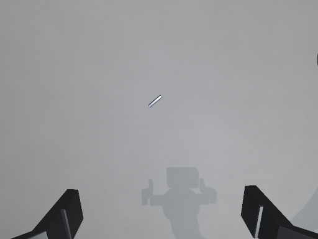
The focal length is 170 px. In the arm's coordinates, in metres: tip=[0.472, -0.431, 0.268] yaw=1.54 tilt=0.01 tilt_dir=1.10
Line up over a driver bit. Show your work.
Driver bit: at (154, 101)
Going straight down, the gripper lands at: (158, 105)
Offset right in the image ≈ -0.007 m
Offset up in the image ≈ 0.011 m
Image right, in the arm's axes = (cos(yaw), sin(yaw)) = (cos(1.54), sin(1.54)) = (0.031, 1.000)
Image up, in the arm's axes = (-sin(yaw), cos(yaw)) = (-1.000, 0.031)
Move = offset right × image right + offset up × image up = -0.007 × (0.031, 1.000) + 0.011 × (-1.000, 0.031) = (-0.011, -0.007) m
New position = tip + move = (0.472, -0.431) + (-0.011, -0.007) = (0.461, -0.438) m
Distance to move = √((-0.011)² + (-0.007)²) = 0.013 m
Lined up to begin with (within 0.02 m)? 0.013 < 0.02, so yes
